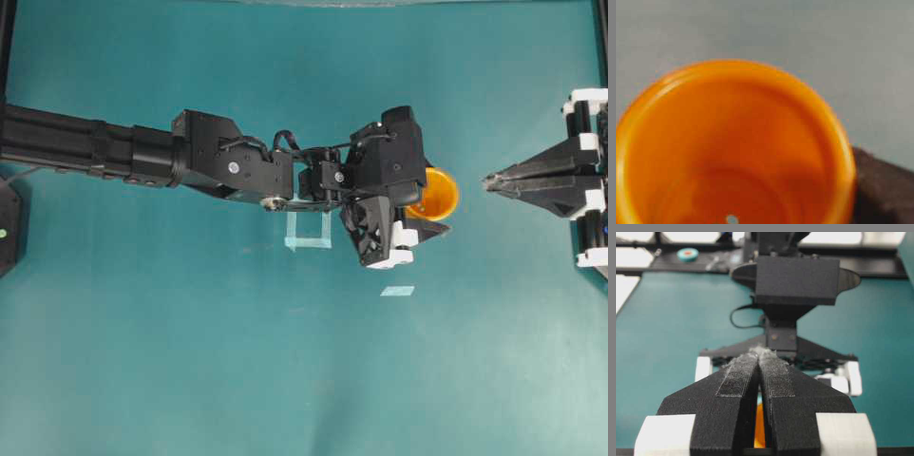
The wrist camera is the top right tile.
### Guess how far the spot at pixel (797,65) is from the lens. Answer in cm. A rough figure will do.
31 cm

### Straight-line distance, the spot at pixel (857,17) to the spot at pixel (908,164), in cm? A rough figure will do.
11 cm

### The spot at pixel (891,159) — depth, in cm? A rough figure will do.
29 cm

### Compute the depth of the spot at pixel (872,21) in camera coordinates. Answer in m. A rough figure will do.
0.34 m

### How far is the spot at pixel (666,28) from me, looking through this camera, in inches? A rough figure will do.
12 in

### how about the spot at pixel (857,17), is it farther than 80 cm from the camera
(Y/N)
N

